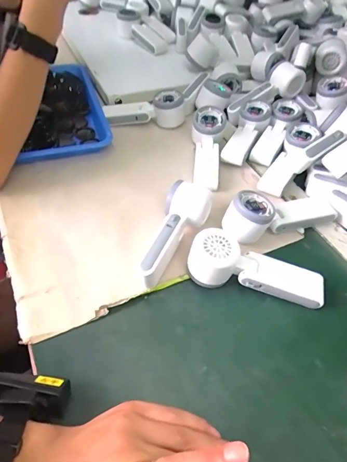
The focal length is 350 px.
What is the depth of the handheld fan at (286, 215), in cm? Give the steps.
Opposite edges: (222, 229), (327, 202)
Physical size: about 15.2 cm
Size in the image = sqrt((327 - 222)^2 + (229 - 202)^2) = 108 px
Distance = focal length * physical size / size in the image = 350 * 15.2 / 108 = 49.3 cm
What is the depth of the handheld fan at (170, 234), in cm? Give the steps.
Opposite edges: (193, 183), (151, 288)
Physical size: about 14.8 cm
Size in the image = sqrt((193 - 151)^2 + (288 - 183)^2) = 113 px
Distance = focal length * physical size / size in the image = 350 * 14.8 / 113 = 45.8 cm
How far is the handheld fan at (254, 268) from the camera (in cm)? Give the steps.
Opposite edges: (188, 253), (323, 281)
Physical size: about 17.2 cm
Size in the image = sqrt((323 - 188)^2 + (281 - 253)^2) = 138 px
Distance = focal length * physical size / size in the image = 350 * 17.2 / 138 = 43.6 cm
